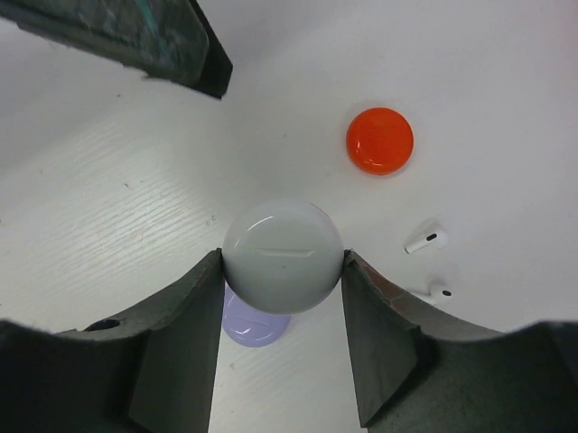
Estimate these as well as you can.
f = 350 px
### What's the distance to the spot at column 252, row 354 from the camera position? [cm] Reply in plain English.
The spot at column 252, row 354 has a depth from the camera of 24.6 centimeters.

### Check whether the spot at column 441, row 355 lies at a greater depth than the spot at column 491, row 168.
No.

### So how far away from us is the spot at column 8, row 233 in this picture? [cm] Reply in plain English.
The image puts the spot at column 8, row 233 at a depth of 24.6 centimeters.

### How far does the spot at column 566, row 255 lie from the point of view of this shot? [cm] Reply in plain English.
Looking through the camera, the spot at column 566, row 255 is about 26.6 centimeters away.

